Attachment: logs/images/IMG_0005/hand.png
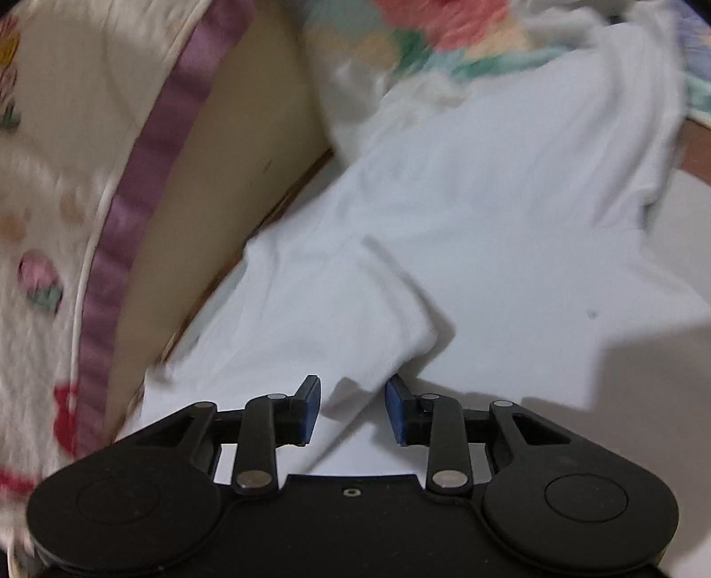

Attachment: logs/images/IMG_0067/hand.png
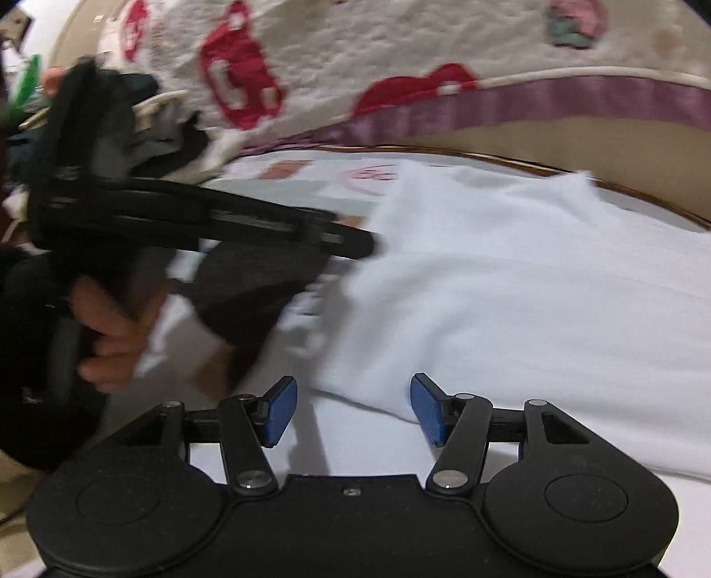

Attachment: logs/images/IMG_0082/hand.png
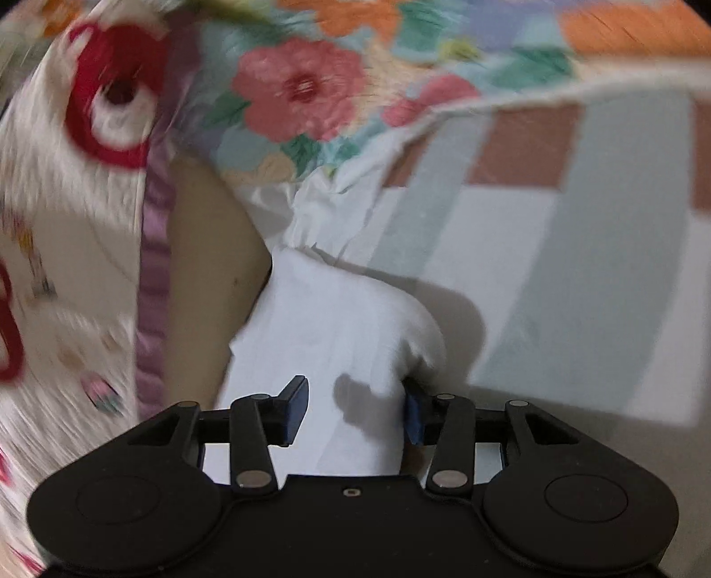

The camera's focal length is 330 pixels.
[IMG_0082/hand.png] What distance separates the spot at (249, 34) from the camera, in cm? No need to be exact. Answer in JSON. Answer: {"answer_cm": 30}
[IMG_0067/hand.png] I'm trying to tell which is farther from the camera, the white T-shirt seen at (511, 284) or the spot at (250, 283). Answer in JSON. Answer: {"answer": "spot at (250, 283)"}
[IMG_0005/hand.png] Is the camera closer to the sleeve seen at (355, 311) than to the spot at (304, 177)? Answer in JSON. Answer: {"answer": true}
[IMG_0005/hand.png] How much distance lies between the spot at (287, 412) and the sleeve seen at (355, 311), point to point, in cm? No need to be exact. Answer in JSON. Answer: {"answer_cm": 8}
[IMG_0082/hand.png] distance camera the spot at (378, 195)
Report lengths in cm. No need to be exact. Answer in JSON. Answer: {"answer_cm": 27}
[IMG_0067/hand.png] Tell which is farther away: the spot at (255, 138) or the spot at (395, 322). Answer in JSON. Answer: {"answer": "spot at (255, 138)"}
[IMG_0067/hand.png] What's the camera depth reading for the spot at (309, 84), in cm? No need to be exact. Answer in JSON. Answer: {"answer_cm": 42}
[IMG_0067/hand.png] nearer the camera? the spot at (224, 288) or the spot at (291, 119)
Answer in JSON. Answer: {"answer": "spot at (224, 288)"}
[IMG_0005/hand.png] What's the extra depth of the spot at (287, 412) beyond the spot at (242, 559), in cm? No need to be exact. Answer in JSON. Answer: {"answer_cm": 6}
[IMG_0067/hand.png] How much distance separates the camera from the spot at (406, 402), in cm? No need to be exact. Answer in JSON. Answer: {"answer_cm": 15}
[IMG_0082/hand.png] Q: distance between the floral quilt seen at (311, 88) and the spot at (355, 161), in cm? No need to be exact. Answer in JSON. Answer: {"answer_cm": 14}
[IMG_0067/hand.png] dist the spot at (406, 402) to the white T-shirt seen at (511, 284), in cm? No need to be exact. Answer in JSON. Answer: {"answer_cm": 9}
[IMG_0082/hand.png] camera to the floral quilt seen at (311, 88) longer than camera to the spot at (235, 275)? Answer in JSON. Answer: {"answer": false}
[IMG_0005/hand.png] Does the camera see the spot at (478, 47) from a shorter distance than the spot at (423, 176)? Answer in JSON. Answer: {"answer": false}
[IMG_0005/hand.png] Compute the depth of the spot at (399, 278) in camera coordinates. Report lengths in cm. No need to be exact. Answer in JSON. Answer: {"answer_cm": 17}
